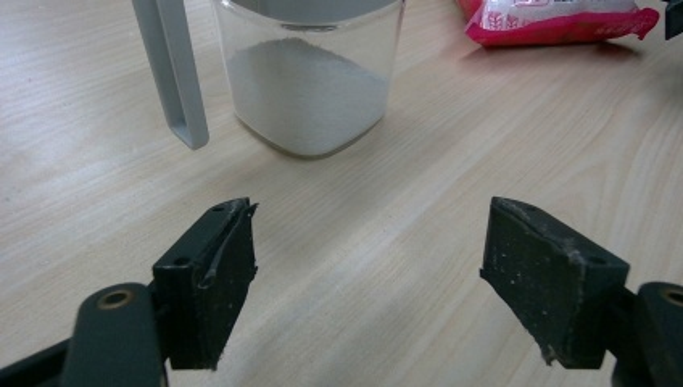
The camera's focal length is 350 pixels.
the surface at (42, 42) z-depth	23.5 cm.
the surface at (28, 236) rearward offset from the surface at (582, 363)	6.8 cm.
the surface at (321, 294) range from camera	12.8 cm.
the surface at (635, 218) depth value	16.1 cm.
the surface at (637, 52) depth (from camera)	27.8 cm.
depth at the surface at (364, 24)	13.3 cm.
